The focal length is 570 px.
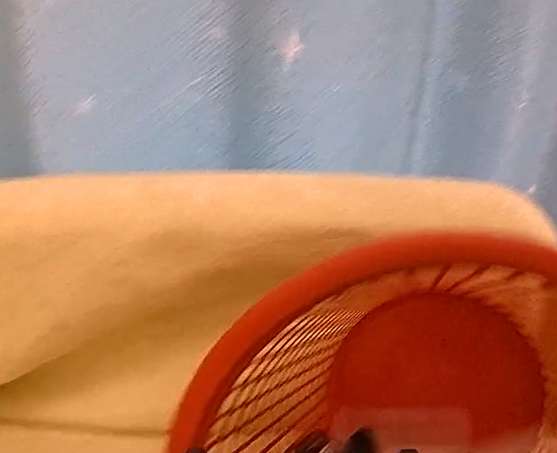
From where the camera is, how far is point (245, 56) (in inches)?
15.96

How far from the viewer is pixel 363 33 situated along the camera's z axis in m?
0.409

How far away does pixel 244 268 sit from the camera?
1.019ft

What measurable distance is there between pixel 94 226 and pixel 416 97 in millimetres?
265

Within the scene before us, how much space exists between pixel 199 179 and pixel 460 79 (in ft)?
0.786

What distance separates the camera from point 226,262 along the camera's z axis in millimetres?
309

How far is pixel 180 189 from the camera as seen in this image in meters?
0.310

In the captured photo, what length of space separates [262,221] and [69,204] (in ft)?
0.351

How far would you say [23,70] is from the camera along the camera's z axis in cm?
38.1

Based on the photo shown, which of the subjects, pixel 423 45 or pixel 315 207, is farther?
pixel 423 45

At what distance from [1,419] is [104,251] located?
15.6 centimetres

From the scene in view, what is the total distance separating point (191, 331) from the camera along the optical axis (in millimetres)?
325

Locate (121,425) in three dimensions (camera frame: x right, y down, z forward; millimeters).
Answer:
(-103, 125, 344)

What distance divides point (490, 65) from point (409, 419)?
0.935 feet

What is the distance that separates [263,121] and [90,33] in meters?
0.145

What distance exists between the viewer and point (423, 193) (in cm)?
32.2

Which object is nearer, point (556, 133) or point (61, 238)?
point (61, 238)

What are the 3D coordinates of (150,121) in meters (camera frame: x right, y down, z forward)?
(-0.094, -0.080, 0.415)

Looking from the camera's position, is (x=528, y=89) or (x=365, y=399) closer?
(x=365, y=399)

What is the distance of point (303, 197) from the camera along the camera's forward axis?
0.312m

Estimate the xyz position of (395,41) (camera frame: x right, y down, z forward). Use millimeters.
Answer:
(86, -143, 414)
